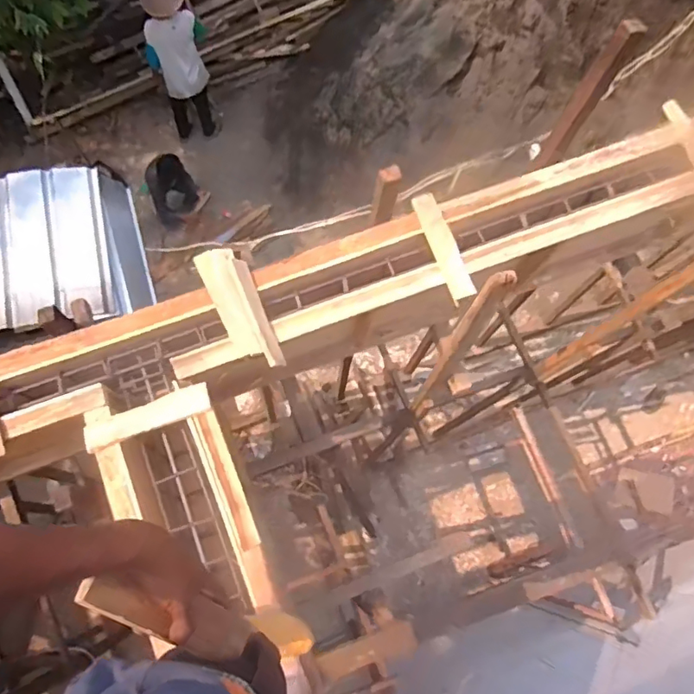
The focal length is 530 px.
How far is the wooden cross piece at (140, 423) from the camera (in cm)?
145.2
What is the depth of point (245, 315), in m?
1.49
